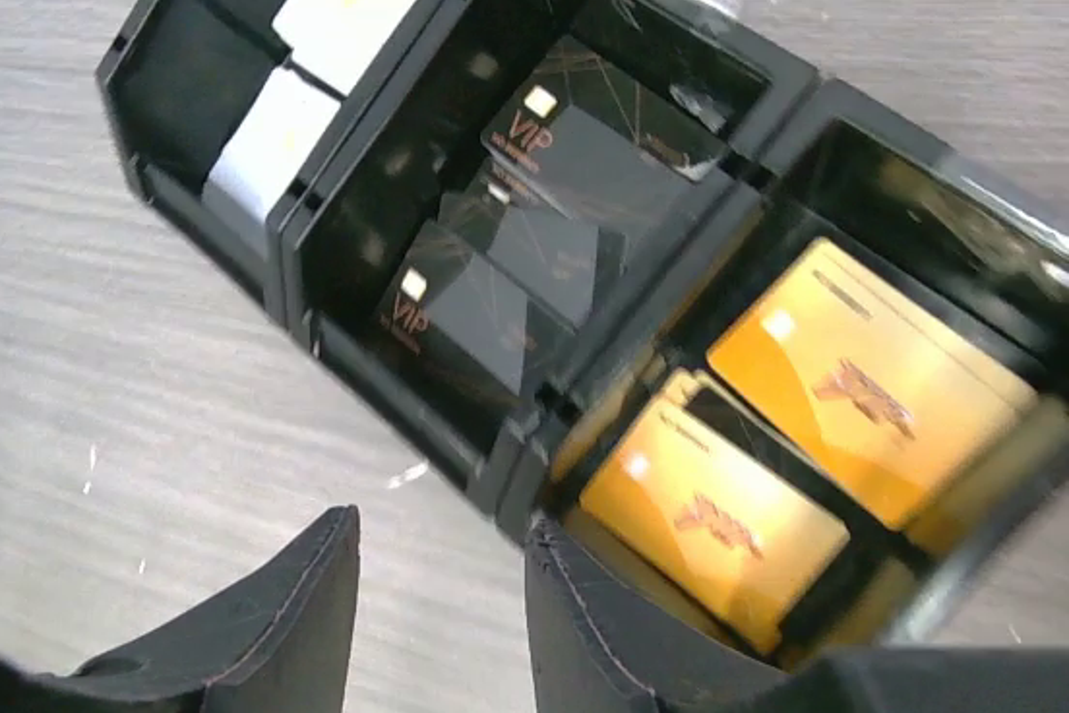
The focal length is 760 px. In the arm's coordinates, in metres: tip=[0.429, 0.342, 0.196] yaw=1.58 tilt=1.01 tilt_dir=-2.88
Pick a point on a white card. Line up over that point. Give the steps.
White card: at (258, 165)
Going straight down, the gripper lands at: (593, 519)
Gap right in the image ≈ -0.156 m
Gap up in the image ≈ 0.165 m
Image right, in the arm's axes = (cos(yaw), sin(yaw)) = (cos(1.58), sin(1.58)) = (-0.009, 1.000)
Image up, in the arm's axes = (-sin(yaw), cos(yaw)) = (-1.000, -0.009)
Move = gap right × image right + gap up × image up = -0.156 × (-0.009, 1.000) + 0.165 × (-1.000, -0.009) = (-0.164, -0.157) m
New position = tip + move = (0.429, 0.342) + (-0.164, -0.157) = (0.265, 0.185) m
Length of the move = √((-0.164)² + (-0.157)²) = 0.227 m
Lined up before moving (within 0.02 m)? 0.227 ≥ 0.02, so no
